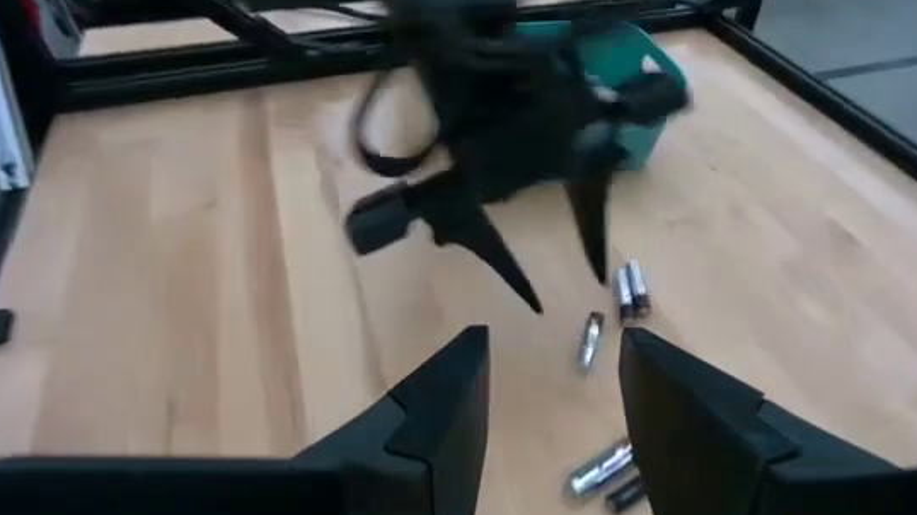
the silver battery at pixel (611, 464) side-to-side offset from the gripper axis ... right by 4.3 cm
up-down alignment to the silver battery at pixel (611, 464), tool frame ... down by 15.1 cm
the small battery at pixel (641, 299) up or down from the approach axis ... down
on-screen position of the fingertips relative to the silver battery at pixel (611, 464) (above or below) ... above
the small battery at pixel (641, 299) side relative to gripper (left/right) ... right
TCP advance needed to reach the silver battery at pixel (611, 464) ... 13.4 cm
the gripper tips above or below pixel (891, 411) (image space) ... above
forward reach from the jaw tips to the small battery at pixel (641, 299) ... 23.9 cm
